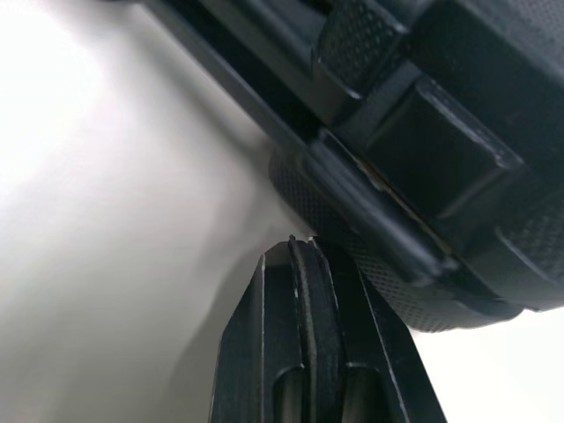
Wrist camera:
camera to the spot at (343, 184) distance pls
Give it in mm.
67
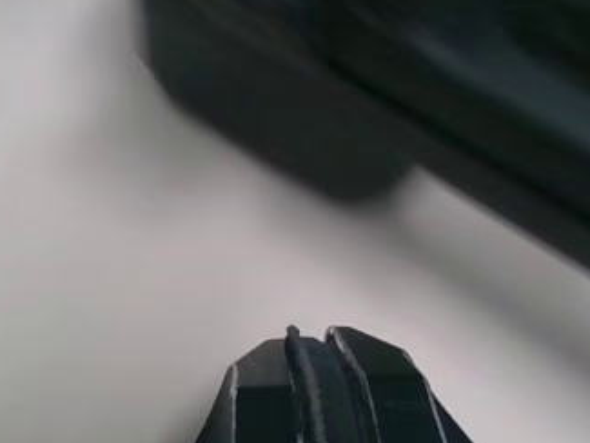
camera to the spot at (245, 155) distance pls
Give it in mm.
143
